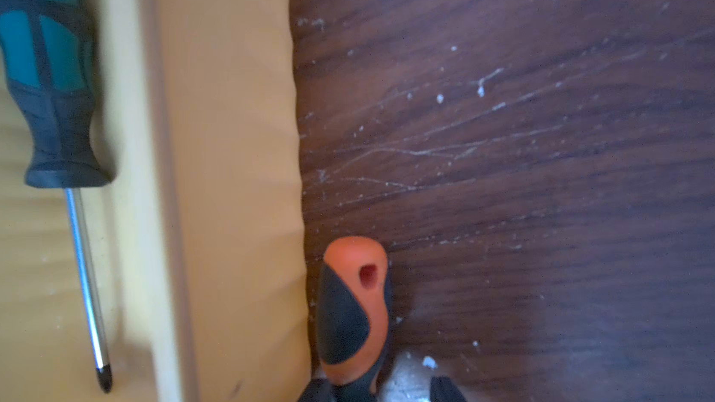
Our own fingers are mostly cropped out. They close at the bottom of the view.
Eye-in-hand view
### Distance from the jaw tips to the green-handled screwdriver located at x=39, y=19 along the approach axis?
3.1 inches

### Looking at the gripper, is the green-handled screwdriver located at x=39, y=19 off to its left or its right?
Left

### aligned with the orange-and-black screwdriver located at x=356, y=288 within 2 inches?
Yes

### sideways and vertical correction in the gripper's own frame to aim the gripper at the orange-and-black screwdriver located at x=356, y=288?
Left by 0.2 inches and up by 1.4 inches

